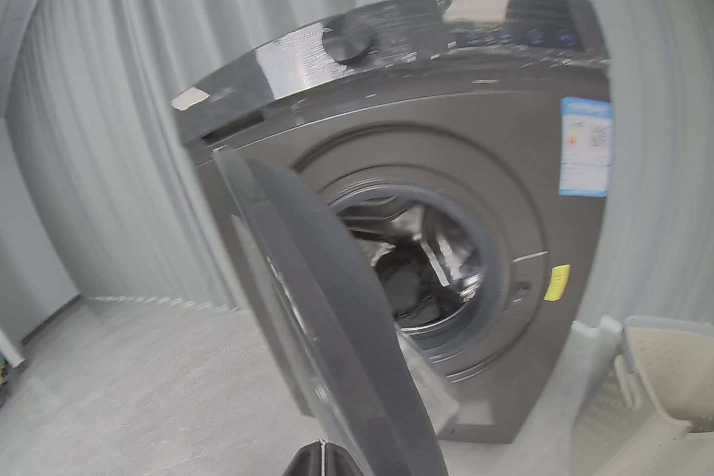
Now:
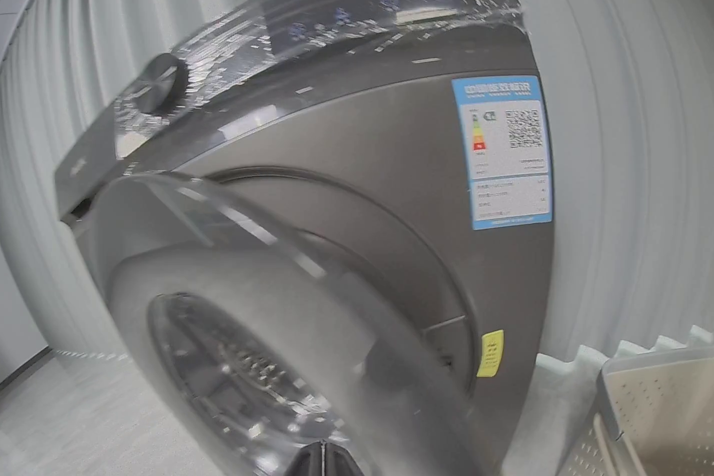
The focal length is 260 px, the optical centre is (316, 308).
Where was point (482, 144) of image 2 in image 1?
[573, 141]
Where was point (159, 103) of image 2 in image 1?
[351, 56]
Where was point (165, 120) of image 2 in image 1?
[350, 71]
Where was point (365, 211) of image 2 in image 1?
[494, 170]
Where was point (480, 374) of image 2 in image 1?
[546, 298]
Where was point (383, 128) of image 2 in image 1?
[516, 118]
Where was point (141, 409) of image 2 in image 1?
[191, 345]
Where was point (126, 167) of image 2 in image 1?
[295, 102]
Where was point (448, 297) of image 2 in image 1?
[536, 237]
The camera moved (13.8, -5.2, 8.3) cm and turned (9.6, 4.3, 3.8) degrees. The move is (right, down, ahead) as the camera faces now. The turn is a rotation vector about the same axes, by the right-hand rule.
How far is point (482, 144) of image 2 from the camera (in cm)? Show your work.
Same point in image 1: (573, 141)
Lens distortion: too large to triangulate
Estimated depth ≈ 14.6 cm
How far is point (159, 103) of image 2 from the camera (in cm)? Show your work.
Same point in image 1: (351, 56)
Lens distortion: too large to triangulate
Estimated depth ≈ 17.0 cm
